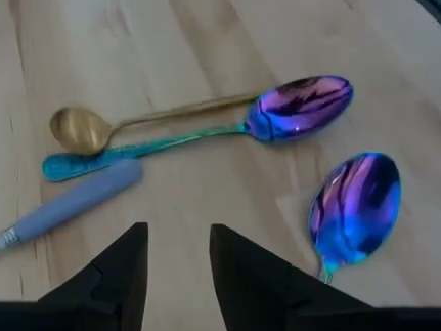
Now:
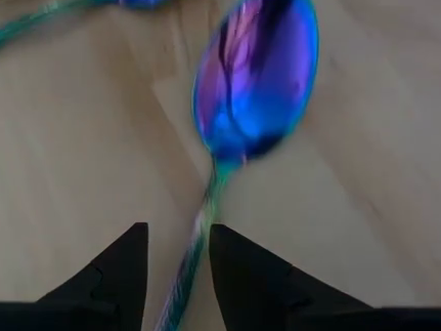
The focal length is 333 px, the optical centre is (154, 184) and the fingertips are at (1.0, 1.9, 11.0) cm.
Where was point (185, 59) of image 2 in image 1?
[298, 185]
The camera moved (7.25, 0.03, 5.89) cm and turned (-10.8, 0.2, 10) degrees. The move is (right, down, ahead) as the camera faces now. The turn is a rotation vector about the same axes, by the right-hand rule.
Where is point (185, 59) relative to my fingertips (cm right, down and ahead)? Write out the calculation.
In image 1: (298, 185)
Lens distortion: small
Without the rotation = (298, 185) rotated by (10.8, -0.2, -10) degrees = (293, 96)
Shift in x = 293 − 185 = 108 px
Pixels from centre = 293 − 154 = 139 px
Depth = (focal length × move right − pixels from centre × move ahead) / shift = (333 × 7.25 − 139 × 5.89) / 108 = (2414.25 − 818.71) / 108 = 1595.54 / 108 = 14.8 cm
Right of the camera = (x − centre x) × depth / focal length = (185 − 154) × 14.8 / 333 = 1.4 cm
Down from the camera = (y − centre y) × depth / focal length = (59 − 184) × 14.8 / 333 = -5.6 cm
Offset = (right, down, depth) − fingertips = (1.4, -5.6, 14.8) − (1.0, 1.9, 11.0) = (0.4, -7.5, 3.8) cm
Between the fingers? no
